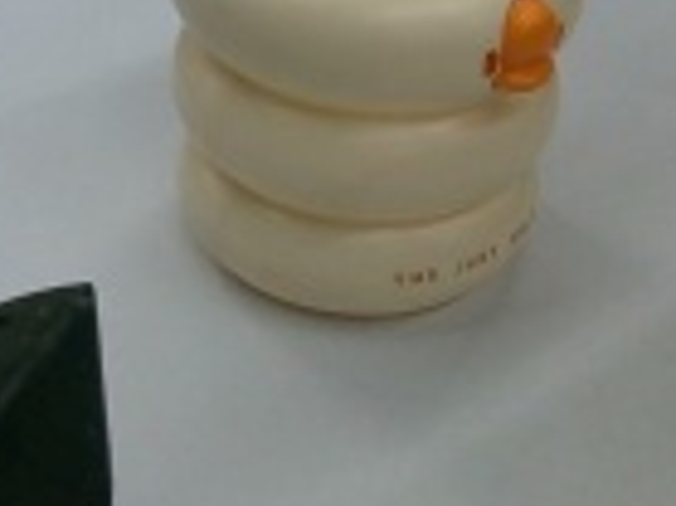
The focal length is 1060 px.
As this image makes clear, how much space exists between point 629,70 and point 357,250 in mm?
184

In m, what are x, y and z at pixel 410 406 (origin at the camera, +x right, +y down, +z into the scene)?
(0.019, 0.038, 0.263)

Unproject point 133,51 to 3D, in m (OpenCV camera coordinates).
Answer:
(-0.072, -0.072, 0.383)

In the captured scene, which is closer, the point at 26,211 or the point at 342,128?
the point at 342,128

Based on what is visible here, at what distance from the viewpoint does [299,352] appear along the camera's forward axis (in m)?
0.274

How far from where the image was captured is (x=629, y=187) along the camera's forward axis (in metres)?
0.339

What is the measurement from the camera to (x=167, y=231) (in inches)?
12.18

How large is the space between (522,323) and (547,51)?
8.4 cm

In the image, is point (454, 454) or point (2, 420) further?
point (454, 454)

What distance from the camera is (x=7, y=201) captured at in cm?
31.6

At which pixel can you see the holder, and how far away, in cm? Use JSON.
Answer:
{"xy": [376, 75], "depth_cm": 22.9}

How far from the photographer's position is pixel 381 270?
0.265 m

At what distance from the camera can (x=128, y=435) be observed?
251 mm

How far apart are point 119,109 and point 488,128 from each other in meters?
0.154

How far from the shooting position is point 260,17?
0.231 meters

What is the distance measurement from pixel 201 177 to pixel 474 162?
0.244ft

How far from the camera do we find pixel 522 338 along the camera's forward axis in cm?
28.3

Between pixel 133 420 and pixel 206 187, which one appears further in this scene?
pixel 206 187
